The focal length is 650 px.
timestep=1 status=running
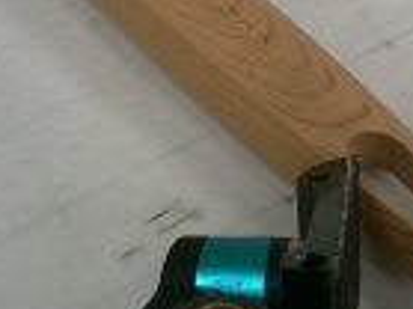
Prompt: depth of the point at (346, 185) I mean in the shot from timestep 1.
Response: The point at (346, 185) sits about 8.3 cm away.

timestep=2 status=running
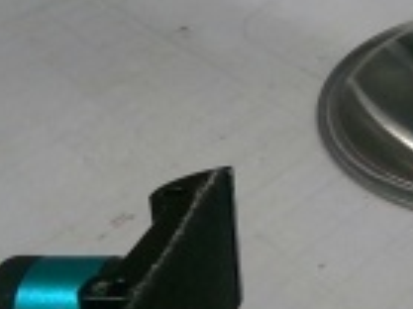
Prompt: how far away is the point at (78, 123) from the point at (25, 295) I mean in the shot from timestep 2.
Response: Roughly 24.6 cm.

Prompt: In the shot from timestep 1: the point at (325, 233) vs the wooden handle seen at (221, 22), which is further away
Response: It would be the wooden handle seen at (221, 22).

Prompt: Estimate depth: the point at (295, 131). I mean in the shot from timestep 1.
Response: 11.1 cm, roughly.

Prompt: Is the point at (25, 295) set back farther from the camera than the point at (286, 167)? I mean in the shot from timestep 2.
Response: no

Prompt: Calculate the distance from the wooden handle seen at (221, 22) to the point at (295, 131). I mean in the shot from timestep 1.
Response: The distance is about 2.4 cm.

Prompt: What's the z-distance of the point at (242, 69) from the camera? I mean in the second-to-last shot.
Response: Estimated at 11.6 cm.

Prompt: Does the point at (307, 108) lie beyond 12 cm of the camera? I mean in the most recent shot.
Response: yes

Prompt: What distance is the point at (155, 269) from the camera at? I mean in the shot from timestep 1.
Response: I'd say 11.5 cm.

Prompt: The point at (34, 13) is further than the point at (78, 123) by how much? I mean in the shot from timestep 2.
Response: Just about 11.3 cm.

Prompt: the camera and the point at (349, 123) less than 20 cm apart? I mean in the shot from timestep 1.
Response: yes

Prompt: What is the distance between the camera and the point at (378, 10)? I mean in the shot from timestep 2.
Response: It's 33.9 cm away.

